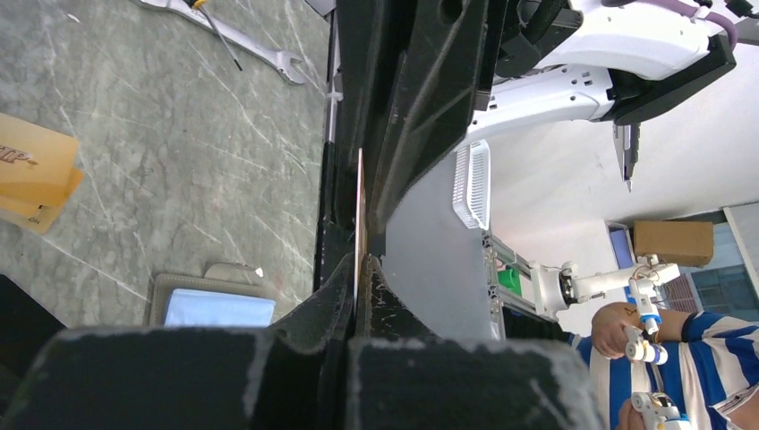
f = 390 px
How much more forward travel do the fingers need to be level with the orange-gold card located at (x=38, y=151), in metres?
0.112 m from the fingertips.
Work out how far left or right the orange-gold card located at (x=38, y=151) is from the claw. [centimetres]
Looks like 22.3 cm to the left.
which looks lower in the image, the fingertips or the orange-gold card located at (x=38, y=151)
The fingertips are lower in the image.
